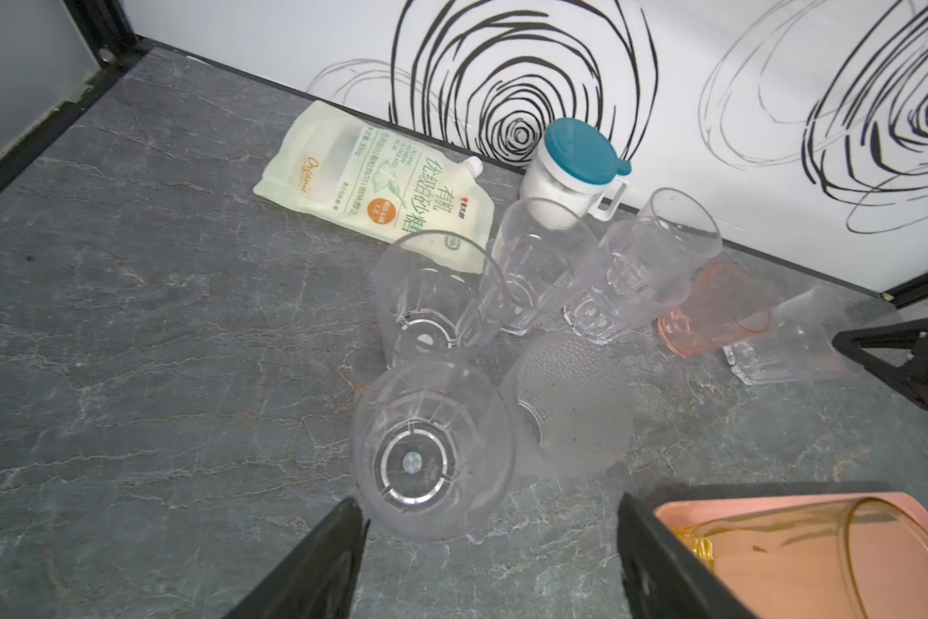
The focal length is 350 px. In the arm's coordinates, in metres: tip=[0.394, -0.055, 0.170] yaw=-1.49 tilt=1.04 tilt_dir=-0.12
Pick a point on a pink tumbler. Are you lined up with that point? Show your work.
Pink tumbler: pixel (712, 316)
Going straight down, the gripper lands at: (407, 529)
Offset right in the image ≈ 0.258 m
Offset up in the image ≈ 0.162 m
Image right, in the arm's axes = (cos(yaw), sin(yaw)) = (cos(-1.49), sin(-1.49)) = (0.081, -0.997)
Image up, in the arm's axes = (-sin(yaw), cos(yaw)) = (0.997, 0.081)
Move = offset right * image right + offset up * image up = 0.258 * (0.081, -0.997) + 0.162 * (0.997, 0.081) = (0.182, -0.244) m
Target = tip + move = (0.394, -0.055) + (0.182, -0.244) = (0.576, -0.299) m
Distance to move = sqrt(0.182^2 + (-0.244)^2) = 0.304 m
Lined up (within 0.02 m)? 0.304 >= 0.02, so no
